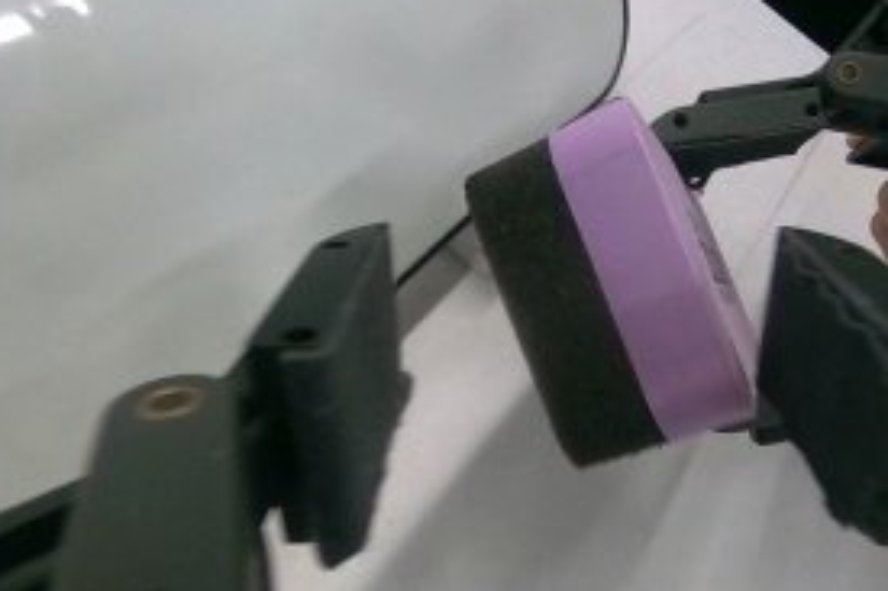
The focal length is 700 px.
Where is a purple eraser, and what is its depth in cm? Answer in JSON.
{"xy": [670, 289], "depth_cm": 10.0}
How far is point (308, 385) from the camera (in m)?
0.08
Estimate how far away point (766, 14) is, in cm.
42.6
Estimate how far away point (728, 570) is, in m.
0.23
